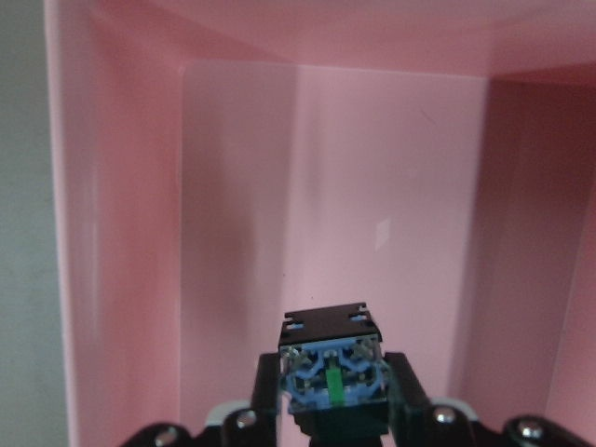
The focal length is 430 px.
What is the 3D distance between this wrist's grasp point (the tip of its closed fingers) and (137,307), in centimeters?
9.1

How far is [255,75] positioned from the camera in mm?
215

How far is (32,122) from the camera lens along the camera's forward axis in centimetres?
22.7

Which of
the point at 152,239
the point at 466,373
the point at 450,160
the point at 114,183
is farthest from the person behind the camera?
the point at 466,373

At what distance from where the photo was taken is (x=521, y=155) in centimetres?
22.1

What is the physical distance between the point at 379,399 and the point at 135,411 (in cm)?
12.0

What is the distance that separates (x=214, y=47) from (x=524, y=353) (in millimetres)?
228

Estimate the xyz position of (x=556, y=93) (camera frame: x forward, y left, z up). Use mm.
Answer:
(215, -128, 66)

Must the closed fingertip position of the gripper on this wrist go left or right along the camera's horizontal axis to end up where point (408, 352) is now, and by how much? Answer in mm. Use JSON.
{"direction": "right", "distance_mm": 49}

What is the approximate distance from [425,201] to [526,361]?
0.360 ft

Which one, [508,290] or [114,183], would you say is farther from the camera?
[508,290]

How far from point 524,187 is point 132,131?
0.192 meters

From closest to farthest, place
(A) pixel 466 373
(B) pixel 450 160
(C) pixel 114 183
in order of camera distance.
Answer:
(C) pixel 114 183 → (B) pixel 450 160 → (A) pixel 466 373

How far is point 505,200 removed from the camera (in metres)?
0.226

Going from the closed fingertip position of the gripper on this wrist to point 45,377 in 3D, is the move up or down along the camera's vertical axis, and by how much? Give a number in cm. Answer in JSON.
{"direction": "down", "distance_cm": 3.3}

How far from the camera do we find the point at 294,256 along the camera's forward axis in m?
0.233

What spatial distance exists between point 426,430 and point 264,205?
144mm

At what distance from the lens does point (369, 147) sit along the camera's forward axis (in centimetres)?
22.2

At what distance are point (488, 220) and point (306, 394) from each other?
144mm

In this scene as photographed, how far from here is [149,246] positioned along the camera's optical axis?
200 millimetres

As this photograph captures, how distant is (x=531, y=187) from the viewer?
22.4 centimetres

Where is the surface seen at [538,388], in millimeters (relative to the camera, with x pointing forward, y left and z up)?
(245, -136, -93)

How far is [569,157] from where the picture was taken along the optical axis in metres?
0.221

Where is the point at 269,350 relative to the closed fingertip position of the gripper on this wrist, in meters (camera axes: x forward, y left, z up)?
(0.082, 0.029, -0.013)

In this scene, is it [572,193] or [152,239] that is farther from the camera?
[572,193]

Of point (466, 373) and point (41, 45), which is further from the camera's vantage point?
point (466, 373)

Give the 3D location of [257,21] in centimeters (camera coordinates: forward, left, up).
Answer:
(15.8, 1.5, 7.4)
